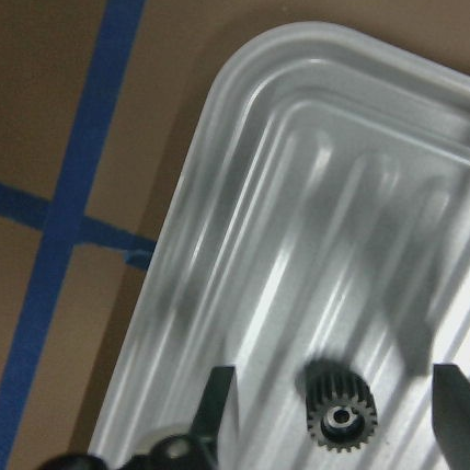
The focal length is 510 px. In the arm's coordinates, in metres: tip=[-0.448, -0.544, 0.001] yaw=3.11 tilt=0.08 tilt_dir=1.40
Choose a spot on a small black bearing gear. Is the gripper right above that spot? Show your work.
Small black bearing gear: at (341, 410)
Spot straight below the gripper: (334, 394)
Error right in the picture ≈ 0.001 m
Error up in the picture ≈ -0.003 m
Picture right, in the arm's axes = (cos(yaw), sin(yaw)) = (cos(3.11), sin(3.11)) = (-1.000, 0.032)
Picture up, in the arm's axes = (-sin(yaw), cos(yaw)) = (-0.032, -1.000)
Move = error right × picture right + error up × picture up = 0.001 × (-1.000, 0.032) + (-0.003) × (-0.032, -1.000) = (-0.001, 0.003) m
New position = tip + move = (-0.448, -0.544) + (-0.001, 0.003) = (-0.449, -0.541) m
Length of the move = √((-0.001)² + 0.003²) = 0.003 m
Lined up (within 0.02 m)? 0.003 < 0.02, so yes
